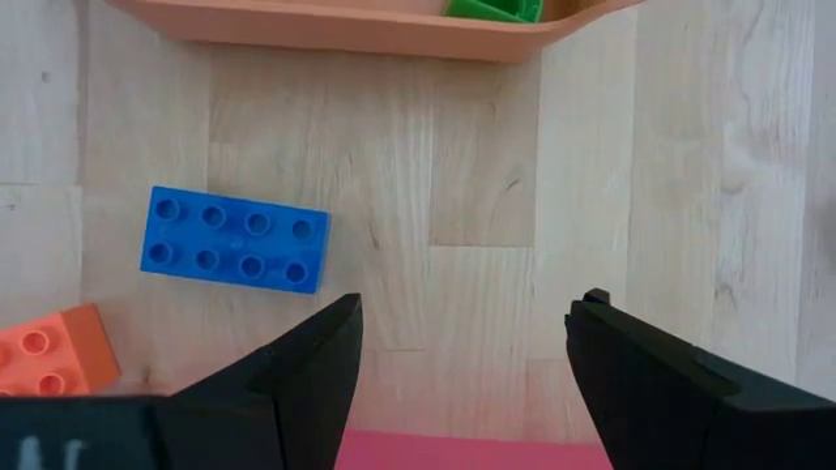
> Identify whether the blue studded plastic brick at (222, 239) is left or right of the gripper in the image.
Left
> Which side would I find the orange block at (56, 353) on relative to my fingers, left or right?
Left
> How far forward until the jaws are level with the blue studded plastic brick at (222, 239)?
0.046 m
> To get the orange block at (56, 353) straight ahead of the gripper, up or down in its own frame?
Down
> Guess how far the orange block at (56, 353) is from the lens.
0.147 m
